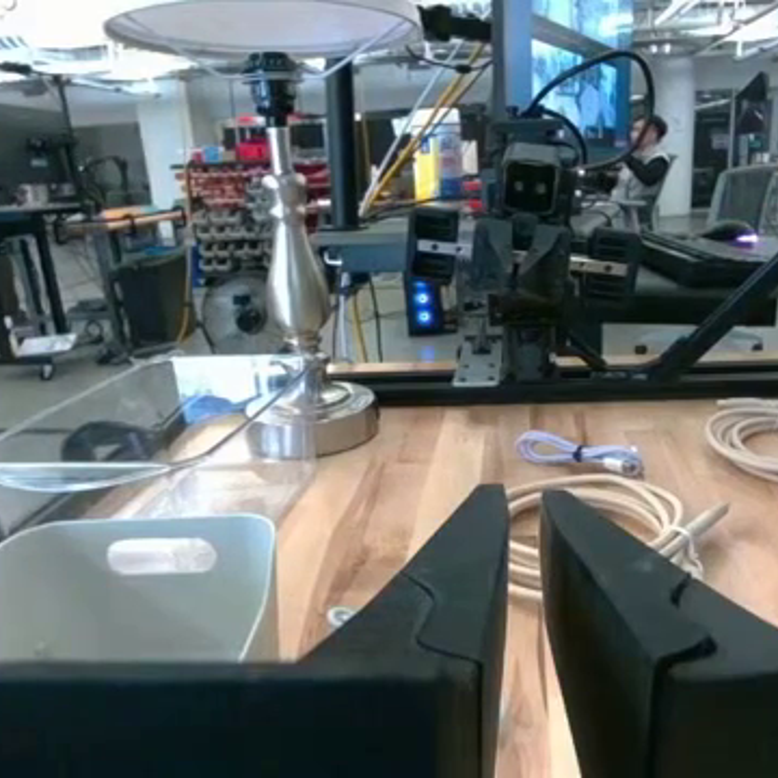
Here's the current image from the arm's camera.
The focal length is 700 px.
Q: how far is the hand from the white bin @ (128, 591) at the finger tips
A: 28.5 centimetres
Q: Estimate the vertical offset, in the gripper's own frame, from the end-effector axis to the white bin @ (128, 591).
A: down: 14.4 centimetres
